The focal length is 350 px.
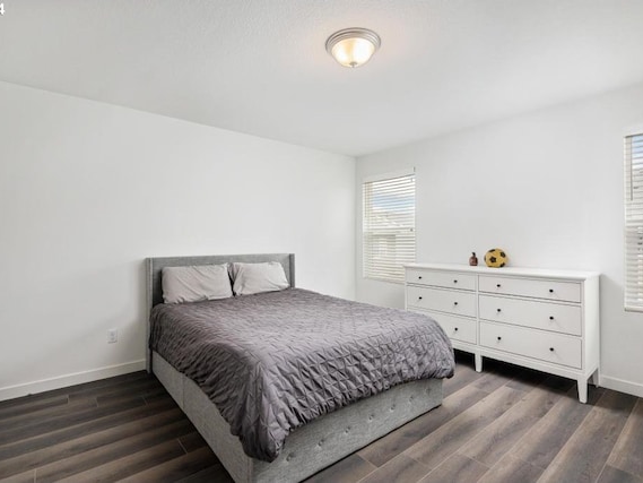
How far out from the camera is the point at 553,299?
2701 millimetres

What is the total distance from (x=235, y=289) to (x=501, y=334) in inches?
94.4

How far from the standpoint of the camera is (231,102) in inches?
116

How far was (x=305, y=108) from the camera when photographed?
3.09 m

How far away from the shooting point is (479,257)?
3632 millimetres

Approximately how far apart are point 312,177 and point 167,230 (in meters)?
1.92

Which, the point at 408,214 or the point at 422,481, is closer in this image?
the point at 422,481

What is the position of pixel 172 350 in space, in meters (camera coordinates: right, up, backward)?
(-1.04, -0.75, -2.42)

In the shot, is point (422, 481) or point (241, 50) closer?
point (422, 481)

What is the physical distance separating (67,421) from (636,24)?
411 centimetres

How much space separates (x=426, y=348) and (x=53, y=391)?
2.82 metres

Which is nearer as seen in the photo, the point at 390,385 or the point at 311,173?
the point at 390,385

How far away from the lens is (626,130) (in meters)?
2.71

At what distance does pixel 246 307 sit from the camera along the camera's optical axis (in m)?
2.83

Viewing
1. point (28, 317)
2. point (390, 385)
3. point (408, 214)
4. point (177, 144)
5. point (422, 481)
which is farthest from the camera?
point (408, 214)

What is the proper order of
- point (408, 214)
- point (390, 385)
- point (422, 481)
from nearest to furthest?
point (422, 481) < point (390, 385) < point (408, 214)

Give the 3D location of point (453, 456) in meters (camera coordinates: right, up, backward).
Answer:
(0.71, -1.16, -1.91)

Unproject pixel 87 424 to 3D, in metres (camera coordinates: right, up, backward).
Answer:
(-1.49, -1.16, -2.19)

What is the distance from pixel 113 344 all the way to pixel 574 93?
4.33 m

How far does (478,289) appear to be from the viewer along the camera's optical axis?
10.2ft

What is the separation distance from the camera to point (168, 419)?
7.42ft

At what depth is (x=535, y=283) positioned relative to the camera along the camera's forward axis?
110 inches

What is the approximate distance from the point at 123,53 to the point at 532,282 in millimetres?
3343
